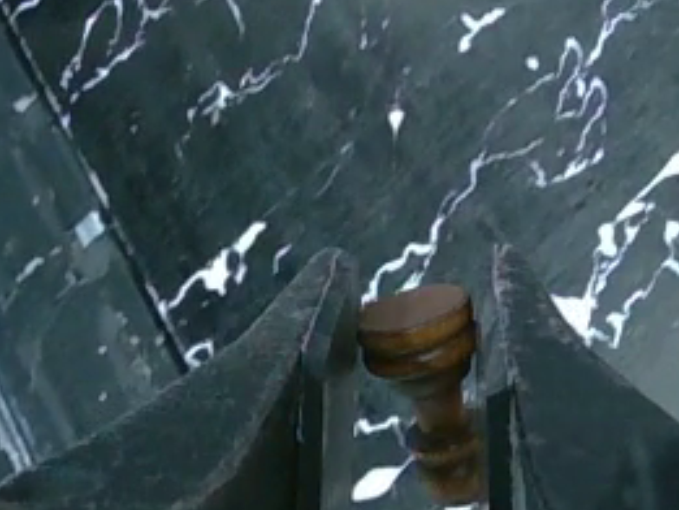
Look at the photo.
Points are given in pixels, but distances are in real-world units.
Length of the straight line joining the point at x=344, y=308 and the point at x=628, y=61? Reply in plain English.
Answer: Estimated: 180 millimeters.
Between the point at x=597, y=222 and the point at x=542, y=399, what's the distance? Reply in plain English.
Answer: About 199 millimeters, straight-line.
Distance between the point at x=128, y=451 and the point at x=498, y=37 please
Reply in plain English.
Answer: ~233 millimeters
